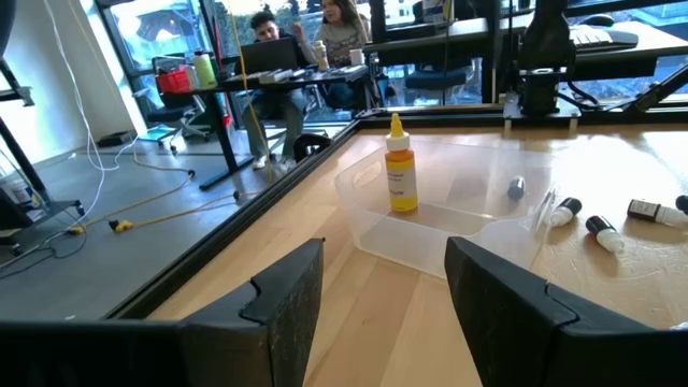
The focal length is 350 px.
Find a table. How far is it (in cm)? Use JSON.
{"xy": [282, 81], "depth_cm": 201.7}
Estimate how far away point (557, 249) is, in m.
0.34
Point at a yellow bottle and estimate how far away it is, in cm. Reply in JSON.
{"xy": [399, 167], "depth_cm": 39.3}
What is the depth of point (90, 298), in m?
1.70
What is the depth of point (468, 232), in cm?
38.2
